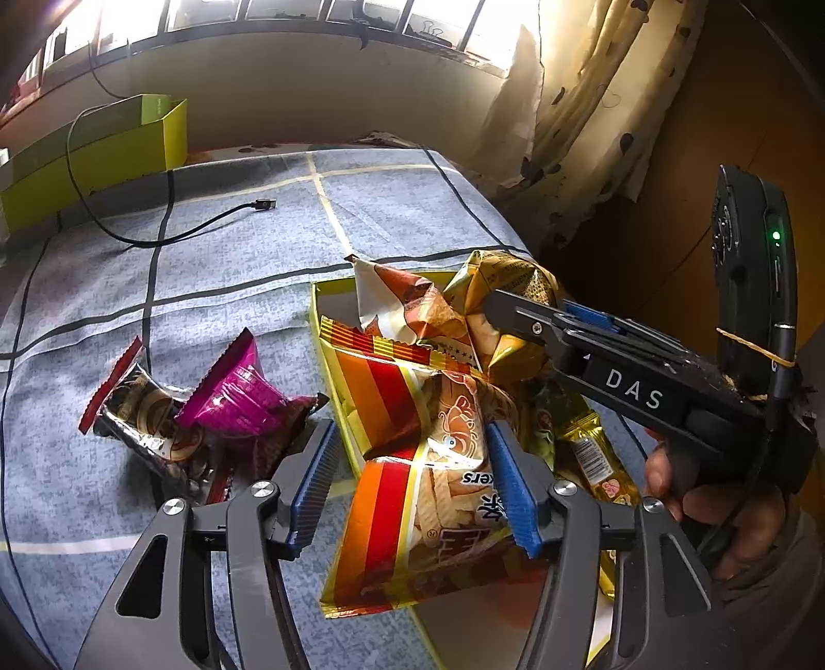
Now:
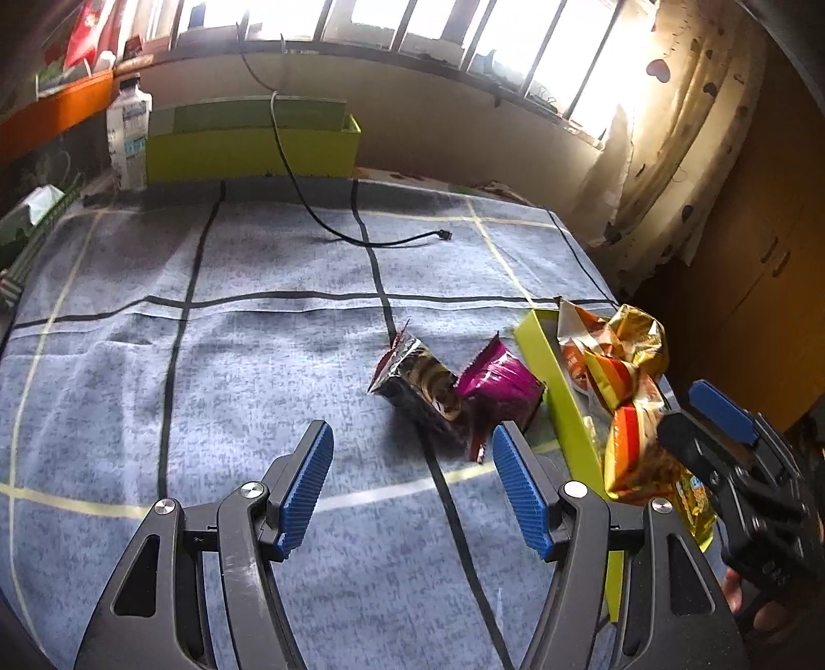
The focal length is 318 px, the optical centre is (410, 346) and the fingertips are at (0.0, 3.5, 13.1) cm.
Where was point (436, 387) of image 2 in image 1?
[158, 420]
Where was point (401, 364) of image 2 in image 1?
[110, 398]
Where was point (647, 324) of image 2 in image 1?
[522, 278]
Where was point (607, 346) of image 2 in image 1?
[419, 325]
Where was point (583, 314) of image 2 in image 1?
[391, 277]
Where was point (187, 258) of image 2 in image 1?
[17, 307]
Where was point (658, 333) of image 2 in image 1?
[544, 291]
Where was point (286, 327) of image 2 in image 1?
[66, 362]
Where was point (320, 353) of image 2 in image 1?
[85, 387]
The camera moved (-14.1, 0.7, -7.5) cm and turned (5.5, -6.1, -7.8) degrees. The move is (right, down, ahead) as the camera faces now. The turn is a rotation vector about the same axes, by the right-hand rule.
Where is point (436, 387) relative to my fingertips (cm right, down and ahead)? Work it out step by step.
In image 1: (158, 420)
Lens distortion: too large to triangulate
Depth by eye ≈ 21.0 cm
Right of the camera = (x - centre x) * depth / focal length = (436 - 410) * 21.0 / 318 = 1.7 cm
Down from the camera = (y - centre y) * depth / focal length = (387 - 346) * 21.0 / 318 = 2.7 cm
From the fingertips = (right, down, depth) - fingertips = (1.7, 2.7, 21.0) - (0.0, 3.5, 13.1) = (1.7, -0.8, 7.9) cm
Would the fingertips close on that exact spot? no
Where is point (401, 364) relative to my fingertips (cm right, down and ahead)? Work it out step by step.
In image 1: (110, 398)
Lens distortion: too large to triangulate
Depth by eye ≈ 19.5 cm
Right of the camera = (x - centre x) * depth / focal length = (401 - 410) * 19.5 / 318 = -0.6 cm
Down from the camera = (y - centre y) * depth / focal length = (364 - 346) * 19.5 / 318 = 1.1 cm
From the fingertips = (right, down, depth) - fingertips = (-0.6, 1.1, 19.5) - (0.0, 3.5, 13.1) = (-0.6, -2.4, 6.4) cm
Would the fingertips close on that exact spot? no
